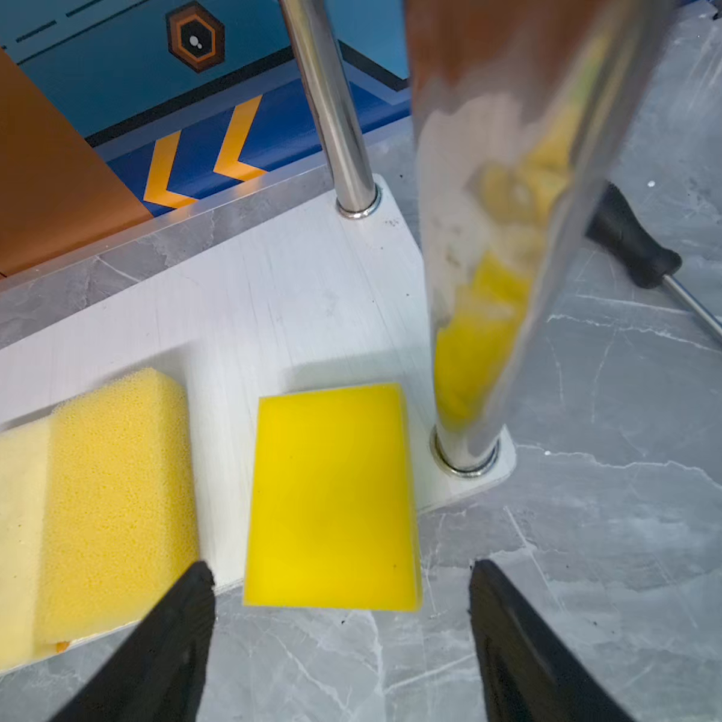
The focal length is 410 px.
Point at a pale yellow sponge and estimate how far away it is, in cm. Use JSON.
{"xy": [119, 550], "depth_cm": 18.8}
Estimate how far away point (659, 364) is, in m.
0.241
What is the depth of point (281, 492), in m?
0.179
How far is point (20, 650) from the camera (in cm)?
18.7
